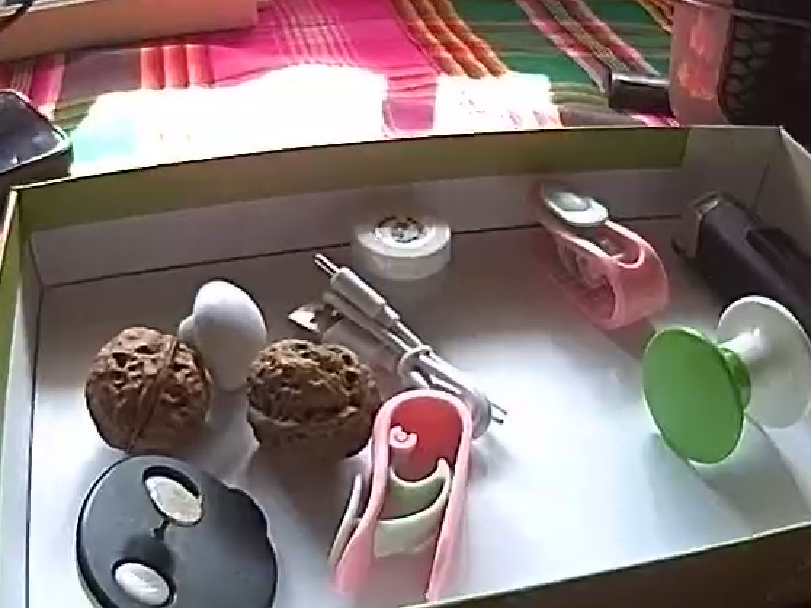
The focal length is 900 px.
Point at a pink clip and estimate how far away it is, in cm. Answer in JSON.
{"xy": [417, 457], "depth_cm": 19.2}
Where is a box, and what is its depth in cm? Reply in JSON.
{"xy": [547, 543], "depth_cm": 19.1}
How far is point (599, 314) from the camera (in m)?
0.238
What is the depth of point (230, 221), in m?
0.247
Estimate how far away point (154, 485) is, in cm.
17.6
